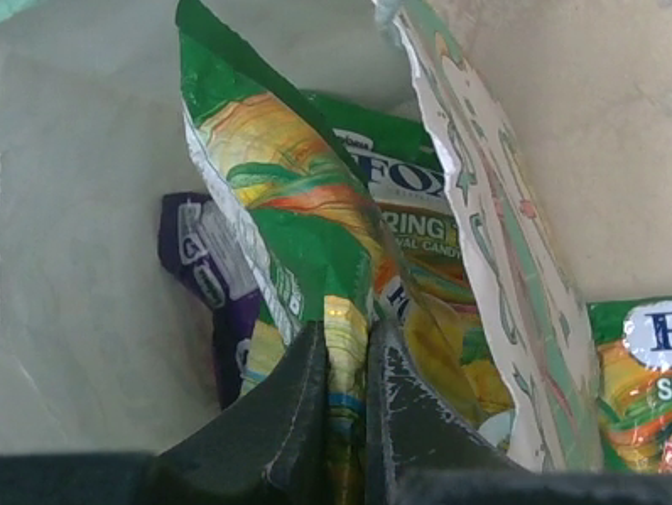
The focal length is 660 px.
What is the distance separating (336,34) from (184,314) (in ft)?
0.468

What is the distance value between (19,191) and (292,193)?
0.410 feet

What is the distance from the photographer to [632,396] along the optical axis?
0.325 metres

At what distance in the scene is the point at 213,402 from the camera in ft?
1.014

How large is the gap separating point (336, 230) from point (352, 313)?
23mm

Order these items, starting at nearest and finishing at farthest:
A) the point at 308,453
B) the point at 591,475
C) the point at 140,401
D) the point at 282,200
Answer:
the point at 591,475
the point at 308,453
the point at 282,200
the point at 140,401

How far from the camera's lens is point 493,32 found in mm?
390

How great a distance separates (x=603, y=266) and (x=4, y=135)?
298 millimetres

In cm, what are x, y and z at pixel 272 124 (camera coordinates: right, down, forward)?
(-1.6, -3.2, 16.4)

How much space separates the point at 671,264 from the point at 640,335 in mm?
54

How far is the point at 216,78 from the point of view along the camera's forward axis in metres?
0.171

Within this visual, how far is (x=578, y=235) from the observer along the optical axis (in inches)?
14.38

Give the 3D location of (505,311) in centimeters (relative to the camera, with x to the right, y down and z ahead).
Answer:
(3.4, 1.2, 13.1)

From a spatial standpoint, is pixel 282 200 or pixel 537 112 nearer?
pixel 282 200

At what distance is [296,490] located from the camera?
0.235 ft

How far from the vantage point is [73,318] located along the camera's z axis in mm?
251

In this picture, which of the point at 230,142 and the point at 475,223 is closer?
the point at 475,223

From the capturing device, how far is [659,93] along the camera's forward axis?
36.6cm

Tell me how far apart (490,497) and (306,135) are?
139 millimetres

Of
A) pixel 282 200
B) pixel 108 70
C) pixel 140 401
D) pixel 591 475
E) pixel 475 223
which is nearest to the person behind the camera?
pixel 591 475

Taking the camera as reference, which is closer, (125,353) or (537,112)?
(125,353)

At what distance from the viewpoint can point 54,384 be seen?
9.22 inches

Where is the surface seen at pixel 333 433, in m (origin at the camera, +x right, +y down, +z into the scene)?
(0.000, 0.031, 0.115)
